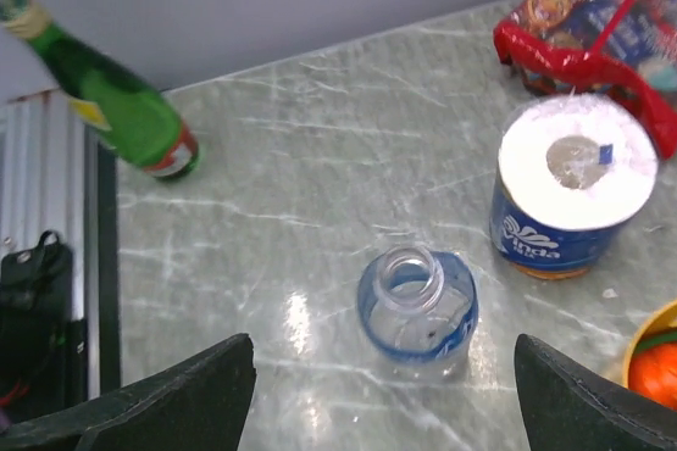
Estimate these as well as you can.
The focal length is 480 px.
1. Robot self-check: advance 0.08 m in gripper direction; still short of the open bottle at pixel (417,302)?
no
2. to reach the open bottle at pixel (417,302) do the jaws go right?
yes
